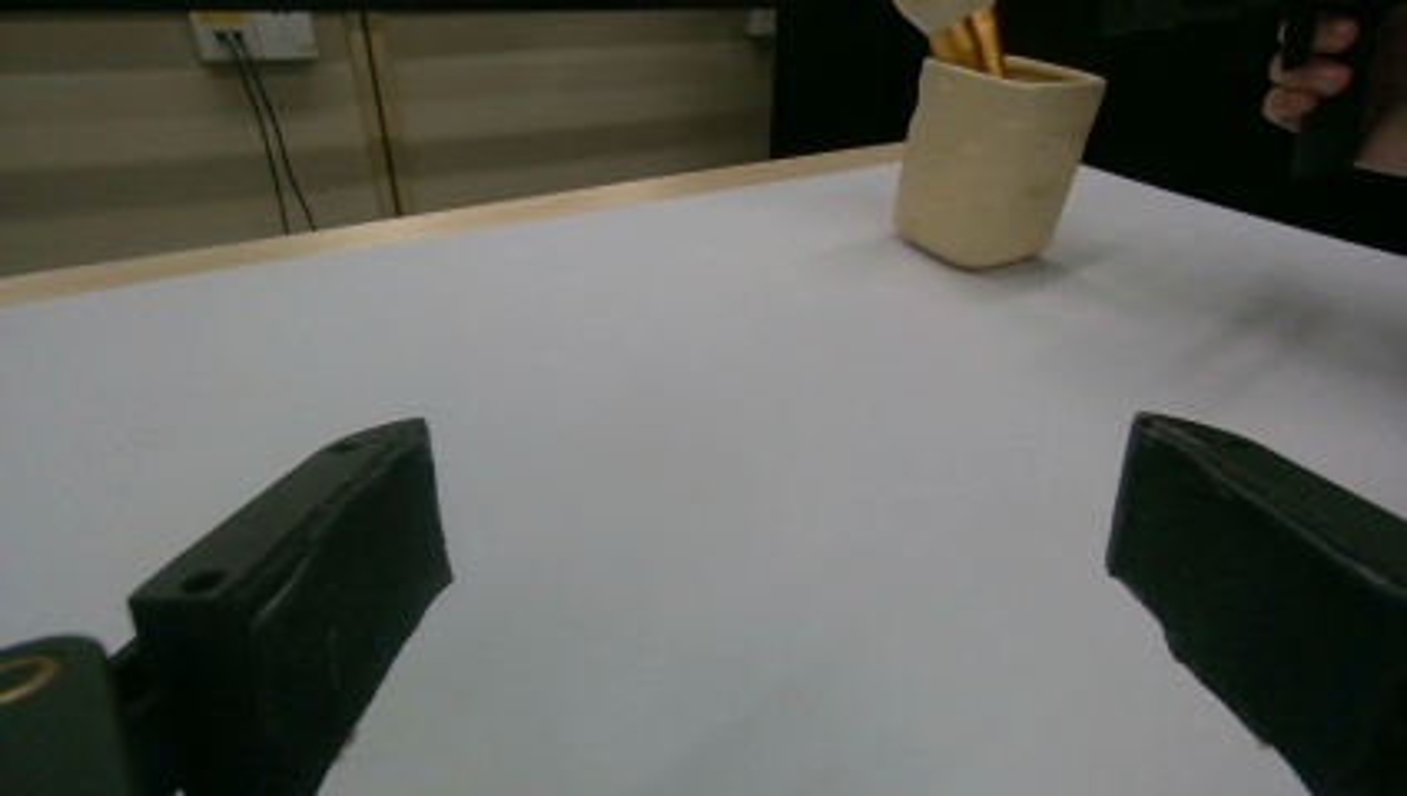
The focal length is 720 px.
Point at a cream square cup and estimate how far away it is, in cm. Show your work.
Position in the image: (1000, 127)
Edge pixels: (908, 142), (1070, 180)
Apparent span = √((1070 - 908)² + (180 - 142)²) = 166 px
True span ≈ 9.5 cm
Depth = focal length · true span / apparent span = 720 · 9.5 / 166 = 41.2 cm
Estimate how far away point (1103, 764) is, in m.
0.179
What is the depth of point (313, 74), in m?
1.248
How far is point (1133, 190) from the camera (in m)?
0.600
